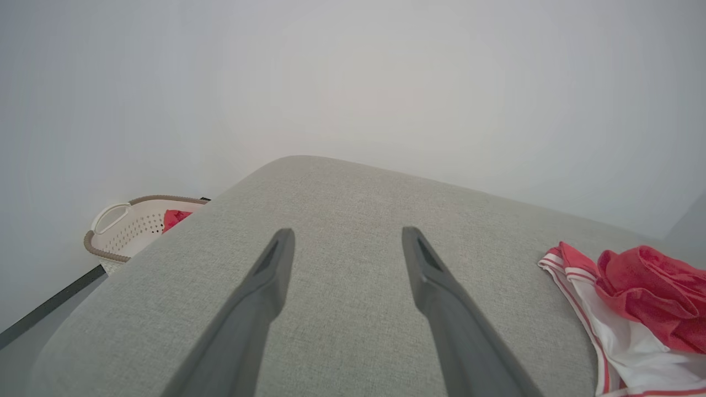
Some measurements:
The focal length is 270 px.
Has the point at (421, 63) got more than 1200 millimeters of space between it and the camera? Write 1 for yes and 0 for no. 0
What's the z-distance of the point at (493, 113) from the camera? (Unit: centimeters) 63.0 centimeters from the camera.
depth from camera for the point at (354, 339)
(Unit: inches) 8.9 inches.
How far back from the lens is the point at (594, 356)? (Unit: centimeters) The camera is 23.2 centimeters from the point at (594, 356).
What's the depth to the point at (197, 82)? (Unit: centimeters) 76.4 centimeters.
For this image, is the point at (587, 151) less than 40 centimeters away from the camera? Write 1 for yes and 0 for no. 0
